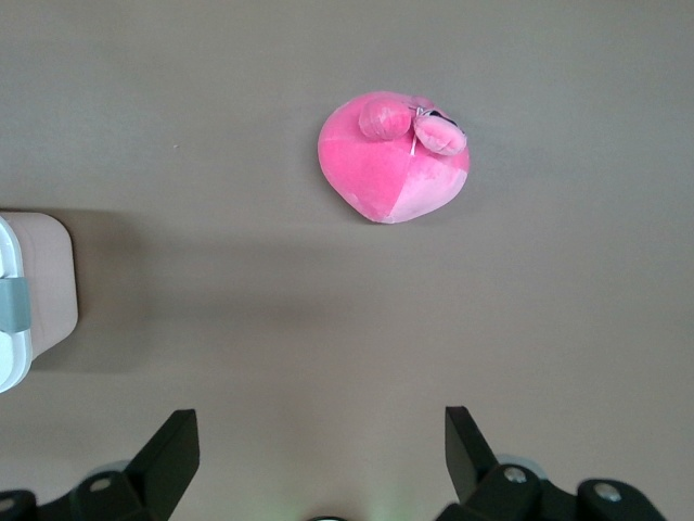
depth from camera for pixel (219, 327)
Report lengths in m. 0.64 m
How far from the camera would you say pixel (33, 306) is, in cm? 51 cm
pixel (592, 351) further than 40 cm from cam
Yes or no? Yes
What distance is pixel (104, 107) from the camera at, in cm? 58 cm
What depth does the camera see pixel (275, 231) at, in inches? 24 in
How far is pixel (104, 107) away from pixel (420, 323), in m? 0.55 m
